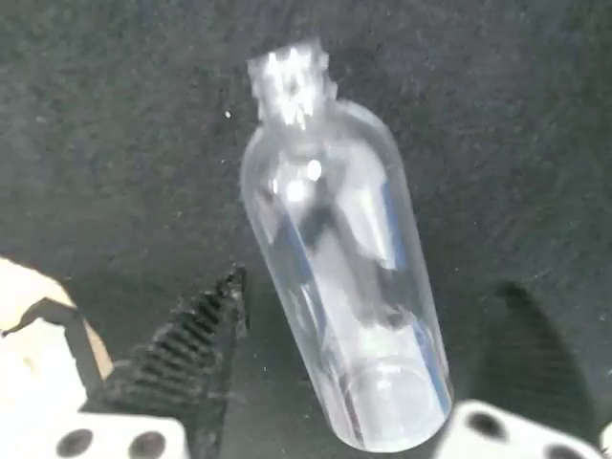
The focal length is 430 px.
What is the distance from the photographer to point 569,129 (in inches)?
5.03

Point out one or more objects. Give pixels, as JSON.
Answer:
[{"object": "uncapped clear bottle", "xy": [335, 277]}]

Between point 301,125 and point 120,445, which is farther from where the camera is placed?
point 301,125

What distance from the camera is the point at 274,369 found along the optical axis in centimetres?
17.4

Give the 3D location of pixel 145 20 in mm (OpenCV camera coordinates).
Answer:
(-42, -55, 117)

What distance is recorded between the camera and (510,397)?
82mm

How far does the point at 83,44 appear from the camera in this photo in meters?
0.120

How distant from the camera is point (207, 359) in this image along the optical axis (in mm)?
97

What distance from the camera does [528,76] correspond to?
12.1 cm

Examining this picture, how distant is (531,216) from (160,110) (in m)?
0.121

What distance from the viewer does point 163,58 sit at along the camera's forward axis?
0.399 feet

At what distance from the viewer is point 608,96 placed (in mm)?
123

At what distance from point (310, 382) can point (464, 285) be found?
0.235 feet

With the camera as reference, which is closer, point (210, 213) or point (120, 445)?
point (120, 445)

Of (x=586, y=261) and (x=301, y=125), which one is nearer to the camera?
(x=301, y=125)

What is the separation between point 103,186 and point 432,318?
0.396 feet

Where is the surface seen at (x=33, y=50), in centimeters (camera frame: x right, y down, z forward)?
(-7.4, -4.8, 12.1)
